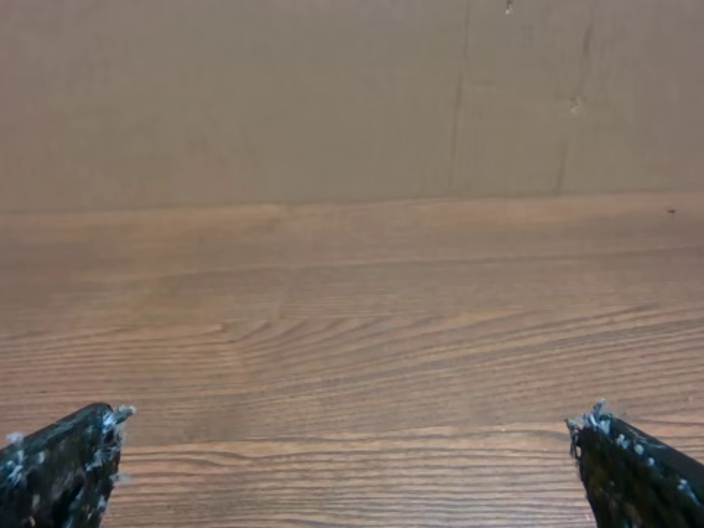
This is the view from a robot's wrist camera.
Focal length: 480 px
Operator: Let me know the depth of the point at (280, 390). Tell me briefly.
Robot: The point at (280, 390) appears at a camera distance of 331 millimetres.
Operator: Range to the point at (470, 220)? Tell me briefly.
Robot: The camera is separated from the point at (470, 220) by 548 millimetres.
Operator: What's the camera's distance to the point at (24, 462)? Tell me briefly.
Robot: The distance from the camera to the point at (24, 462) is 69 millimetres.
Operator: At what distance from the camera does the point at (446, 258) appear? Tell me briefly.
Robot: The range from the camera to the point at (446, 258) is 477 millimetres.
